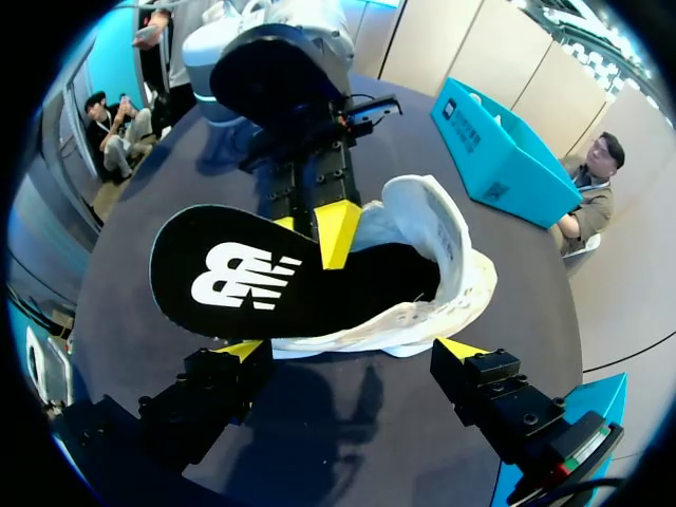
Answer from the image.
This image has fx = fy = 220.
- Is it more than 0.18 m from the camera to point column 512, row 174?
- yes
